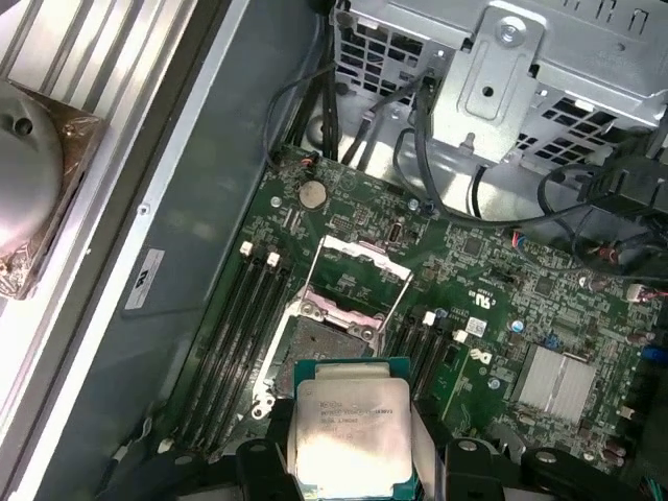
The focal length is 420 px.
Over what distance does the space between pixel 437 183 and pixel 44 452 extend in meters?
0.284

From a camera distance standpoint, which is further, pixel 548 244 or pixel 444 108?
pixel 548 244

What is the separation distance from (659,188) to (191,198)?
253 millimetres

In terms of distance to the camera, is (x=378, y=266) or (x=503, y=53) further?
(x=378, y=266)

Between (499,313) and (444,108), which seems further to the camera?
(499,313)

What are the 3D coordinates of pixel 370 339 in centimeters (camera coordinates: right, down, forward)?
(2.7, 6.0, 29.3)

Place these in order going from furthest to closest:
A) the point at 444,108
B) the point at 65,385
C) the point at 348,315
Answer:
1. the point at 348,315
2. the point at 444,108
3. the point at 65,385

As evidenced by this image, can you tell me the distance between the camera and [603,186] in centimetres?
23.6

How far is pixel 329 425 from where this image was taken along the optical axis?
0.499 feet

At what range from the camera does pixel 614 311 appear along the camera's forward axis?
0.973 feet

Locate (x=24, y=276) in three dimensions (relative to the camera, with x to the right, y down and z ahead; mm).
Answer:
(-239, 16, 319)

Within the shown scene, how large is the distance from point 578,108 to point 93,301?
267 mm

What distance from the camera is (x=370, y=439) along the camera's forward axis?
0.495 feet

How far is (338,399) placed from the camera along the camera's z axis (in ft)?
0.511

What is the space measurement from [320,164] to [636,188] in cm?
19.7

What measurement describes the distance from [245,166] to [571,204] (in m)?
0.247

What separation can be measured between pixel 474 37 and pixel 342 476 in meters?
0.231

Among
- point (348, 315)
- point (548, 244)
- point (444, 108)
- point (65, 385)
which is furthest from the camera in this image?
point (548, 244)

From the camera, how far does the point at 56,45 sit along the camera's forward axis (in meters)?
0.343

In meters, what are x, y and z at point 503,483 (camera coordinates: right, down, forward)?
(0.044, 0.058, 0.104)

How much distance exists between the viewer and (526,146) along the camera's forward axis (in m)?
0.305

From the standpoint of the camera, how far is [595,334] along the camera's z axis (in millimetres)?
294

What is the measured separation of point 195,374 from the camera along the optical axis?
29.5cm
